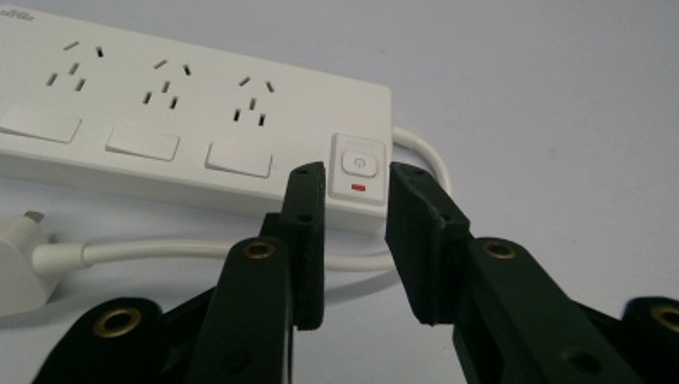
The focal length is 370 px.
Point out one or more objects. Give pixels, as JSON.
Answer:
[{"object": "white cord", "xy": [180, 253]}]

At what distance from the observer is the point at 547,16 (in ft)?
1.144

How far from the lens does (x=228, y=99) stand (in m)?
0.192

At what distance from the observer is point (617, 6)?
0.391 metres

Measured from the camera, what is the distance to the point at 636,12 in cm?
39.4

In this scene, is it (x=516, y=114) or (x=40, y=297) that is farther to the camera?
(x=516, y=114)

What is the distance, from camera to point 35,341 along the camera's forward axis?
145mm

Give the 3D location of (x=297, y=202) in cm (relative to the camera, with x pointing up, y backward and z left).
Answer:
(-0.2, -9.0, 1.0)

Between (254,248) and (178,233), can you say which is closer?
(254,248)

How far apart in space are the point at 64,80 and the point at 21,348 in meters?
0.120

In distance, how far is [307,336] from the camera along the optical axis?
170 millimetres

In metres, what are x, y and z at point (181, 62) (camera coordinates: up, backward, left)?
(0.069, -0.196, 0.084)

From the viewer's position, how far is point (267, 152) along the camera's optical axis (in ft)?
0.595

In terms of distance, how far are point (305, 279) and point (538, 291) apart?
0.150 feet

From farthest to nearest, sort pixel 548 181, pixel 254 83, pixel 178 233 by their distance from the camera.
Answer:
pixel 548 181
pixel 254 83
pixel 178 233

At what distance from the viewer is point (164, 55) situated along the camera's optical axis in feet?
0.640

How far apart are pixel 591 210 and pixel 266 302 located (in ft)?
0.844

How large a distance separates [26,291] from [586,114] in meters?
0.361
